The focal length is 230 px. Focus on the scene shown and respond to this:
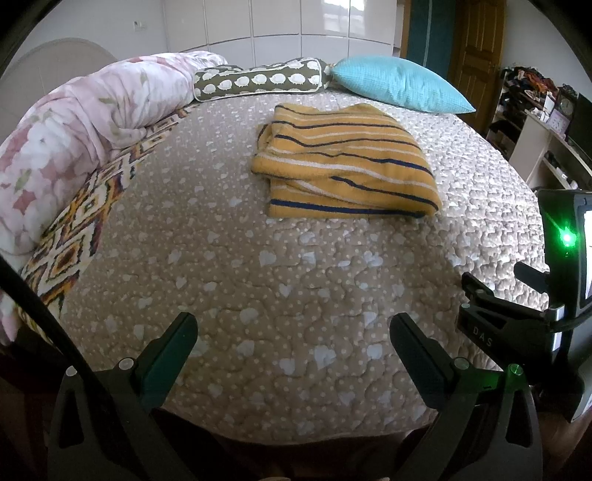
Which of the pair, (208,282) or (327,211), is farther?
(327,211)

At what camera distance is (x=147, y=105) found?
0.418m

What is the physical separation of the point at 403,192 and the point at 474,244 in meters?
0.119

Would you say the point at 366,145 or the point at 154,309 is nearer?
the point at 154,309

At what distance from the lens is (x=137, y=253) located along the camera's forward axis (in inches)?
8.36

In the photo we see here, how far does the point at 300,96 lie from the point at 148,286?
624 millimetres

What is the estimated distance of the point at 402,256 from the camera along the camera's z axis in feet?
0.673

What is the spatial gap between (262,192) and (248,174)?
4.9cm

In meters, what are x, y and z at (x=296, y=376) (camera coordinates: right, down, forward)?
(0.001, 0.092, 0.145)

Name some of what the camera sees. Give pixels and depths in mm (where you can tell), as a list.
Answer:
- teal pillow (400, 83): 448 mm
- pink floral duvet (74, 126)
- sheep-print bolster (259, 78): 509 mm
- beige quilted bedspread (259, 266): 202 mm

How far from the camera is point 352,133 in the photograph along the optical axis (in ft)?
0.839

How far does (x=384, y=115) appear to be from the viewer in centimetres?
28.9

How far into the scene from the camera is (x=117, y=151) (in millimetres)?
419

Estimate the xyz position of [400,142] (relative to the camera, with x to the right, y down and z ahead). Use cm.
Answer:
(13.3, -13.3, 24.1)

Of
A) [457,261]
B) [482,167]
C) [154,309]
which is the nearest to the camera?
[154,309]

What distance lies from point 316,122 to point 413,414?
342 mm

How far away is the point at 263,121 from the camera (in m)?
0.430

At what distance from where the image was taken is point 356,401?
0.136 meters
